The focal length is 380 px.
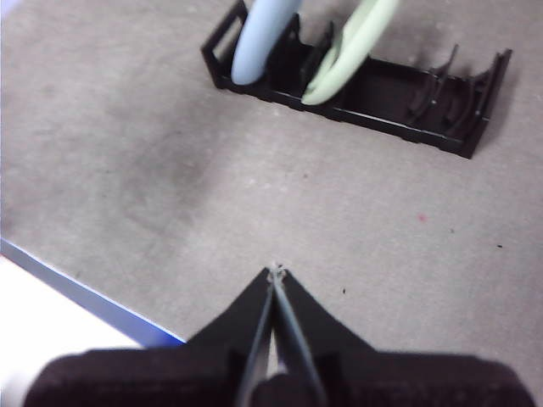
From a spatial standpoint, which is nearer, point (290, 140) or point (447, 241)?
point (447, 241)

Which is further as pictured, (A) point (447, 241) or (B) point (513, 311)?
(A) point (447, 241)

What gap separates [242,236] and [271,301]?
1.277 feet

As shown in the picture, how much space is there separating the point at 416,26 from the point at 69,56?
61.3 centimetres

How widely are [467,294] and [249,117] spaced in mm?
378

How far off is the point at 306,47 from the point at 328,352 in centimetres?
59.5

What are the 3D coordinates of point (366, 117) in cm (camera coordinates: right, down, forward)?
(12.1, -11.7, 52.9)

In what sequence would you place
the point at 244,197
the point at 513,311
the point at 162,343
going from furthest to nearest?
1. the point at 244,197
2. the point at 162,343
3. the point at 513,311

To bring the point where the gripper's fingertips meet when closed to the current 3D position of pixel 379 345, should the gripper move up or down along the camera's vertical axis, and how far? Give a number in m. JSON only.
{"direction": "down", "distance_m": 0.129}

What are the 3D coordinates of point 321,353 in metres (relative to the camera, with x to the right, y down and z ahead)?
(0.009, 0.031, 0.077)

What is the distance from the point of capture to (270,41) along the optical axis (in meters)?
0.491

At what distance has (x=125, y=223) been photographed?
0.532 m

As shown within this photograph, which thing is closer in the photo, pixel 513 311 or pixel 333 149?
pixel 513 311

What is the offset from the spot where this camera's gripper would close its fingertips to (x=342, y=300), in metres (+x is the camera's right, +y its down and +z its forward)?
(0.074, 0.088, 0.309)

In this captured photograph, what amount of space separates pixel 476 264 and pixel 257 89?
1.249 feet

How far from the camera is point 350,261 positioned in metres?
0.461

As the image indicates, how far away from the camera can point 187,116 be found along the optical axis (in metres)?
0.601

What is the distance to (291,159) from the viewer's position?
0.538 metres

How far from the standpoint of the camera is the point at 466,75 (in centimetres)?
55.5

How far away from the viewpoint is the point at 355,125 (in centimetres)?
54.7

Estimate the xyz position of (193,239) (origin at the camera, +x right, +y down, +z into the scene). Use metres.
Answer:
(-0.113, 0.049, 0.506)

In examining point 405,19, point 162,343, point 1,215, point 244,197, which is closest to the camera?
point 162,343

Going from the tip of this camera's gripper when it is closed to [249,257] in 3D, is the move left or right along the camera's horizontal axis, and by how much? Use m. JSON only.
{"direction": "left", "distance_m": 0.037}

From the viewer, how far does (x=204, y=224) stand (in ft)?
1.684

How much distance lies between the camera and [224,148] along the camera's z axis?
56.4 centimetres

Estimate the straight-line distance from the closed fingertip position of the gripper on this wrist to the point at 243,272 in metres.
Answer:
0.350

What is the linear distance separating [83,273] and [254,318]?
0.489 meters
